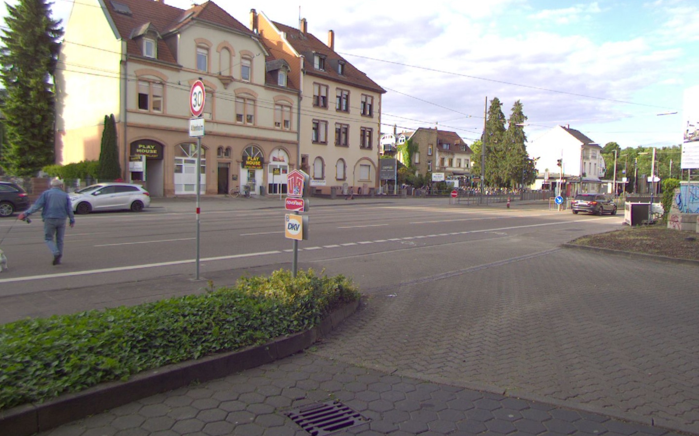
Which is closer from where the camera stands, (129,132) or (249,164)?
(129,132)

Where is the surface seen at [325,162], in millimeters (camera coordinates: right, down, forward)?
(-2392, -5265, 47641)

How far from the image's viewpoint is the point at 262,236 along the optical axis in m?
14.6

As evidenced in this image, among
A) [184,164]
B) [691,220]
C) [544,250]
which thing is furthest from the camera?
[184,164]

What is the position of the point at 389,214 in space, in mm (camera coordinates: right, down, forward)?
(1999, -172, 24284)

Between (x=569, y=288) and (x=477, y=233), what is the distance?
31.9 feet

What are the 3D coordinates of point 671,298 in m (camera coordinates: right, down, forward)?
(4.70, 1.12, 7.00)

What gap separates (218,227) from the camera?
53.8 feet

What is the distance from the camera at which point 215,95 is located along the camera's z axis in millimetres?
38032

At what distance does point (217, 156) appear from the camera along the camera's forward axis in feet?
126

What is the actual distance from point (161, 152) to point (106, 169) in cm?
434

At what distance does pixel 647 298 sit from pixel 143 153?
33.8 metres

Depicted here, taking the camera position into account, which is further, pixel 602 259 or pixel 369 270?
pixel 602 259

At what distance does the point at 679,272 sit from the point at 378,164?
1772 inches

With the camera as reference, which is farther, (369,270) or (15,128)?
(15,128)

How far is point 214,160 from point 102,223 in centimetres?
2190

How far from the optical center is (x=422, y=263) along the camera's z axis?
35.1 feet

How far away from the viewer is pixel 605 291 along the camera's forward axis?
7604mm

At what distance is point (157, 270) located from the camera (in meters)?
9.53

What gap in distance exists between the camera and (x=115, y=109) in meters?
32.6

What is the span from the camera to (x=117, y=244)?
12230 mm

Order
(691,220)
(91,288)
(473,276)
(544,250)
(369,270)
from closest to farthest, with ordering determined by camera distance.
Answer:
(91,288) < (473,276) < (369,270) < (544,250) < (691,220)

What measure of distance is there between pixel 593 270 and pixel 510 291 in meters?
2.84
